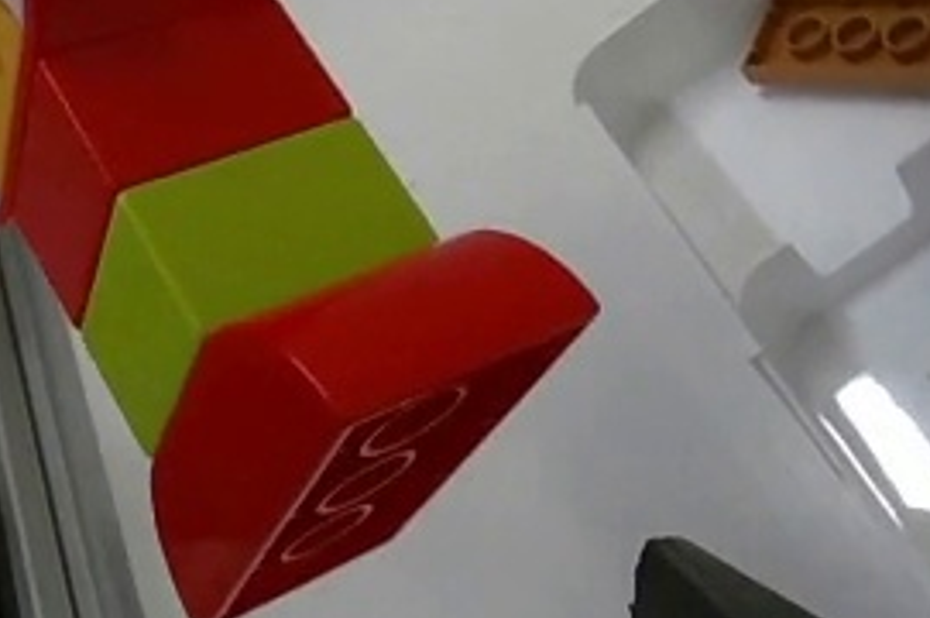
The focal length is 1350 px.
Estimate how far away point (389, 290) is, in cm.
13.0
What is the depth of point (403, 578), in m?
0.44
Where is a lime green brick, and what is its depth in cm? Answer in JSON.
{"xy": [245, 235], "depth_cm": 14.4}
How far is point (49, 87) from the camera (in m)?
0.15
